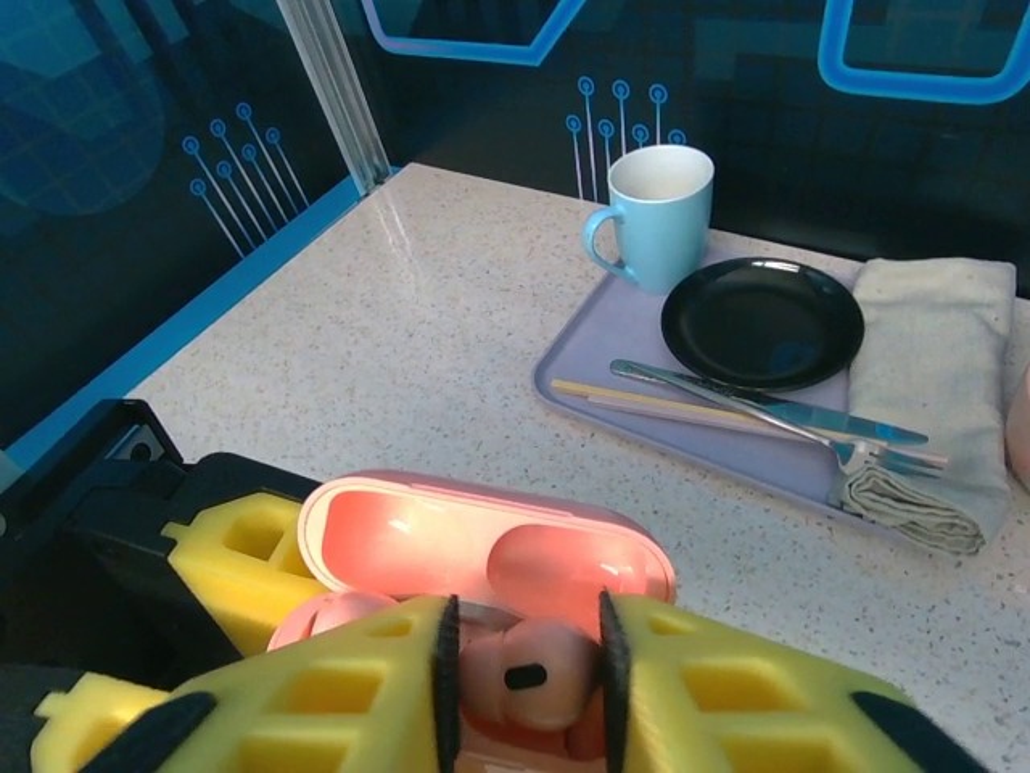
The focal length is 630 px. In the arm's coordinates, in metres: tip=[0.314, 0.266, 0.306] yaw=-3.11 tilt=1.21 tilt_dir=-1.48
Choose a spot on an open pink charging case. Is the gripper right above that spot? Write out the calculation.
Open pink charging case: at (483, 540)
Spot straight below the gripper: (526, 627)
Offset right in the picture ≈ -0.006 m
Offset up in the picture ≈ 0.012 m
Picture right, in the arm's axes = (cos(yaw), sin(yaw)) = (cos(-3.11), sin(-3.11)) = (-1.000, -0.032)
Picture up, in the arm's axes = (-sin(yaw), cos(yaw)) = (0.032, -1.000)
Move = offset right × picture right + offset up × picture up = -0.006 × (-1.000, -0.032) + 0.012 × (0.032, -1.000) = (0.006, -0.012) m
New position = tip + move = (0.314, 0.266) + (0.006, -0.012) = (0.320, 0.254) m
Distance to move = √(0.006² + (-0.012)²) = 0.013 m
Lined up (within 0.02 m)? 0.013 < 0.02, so yes
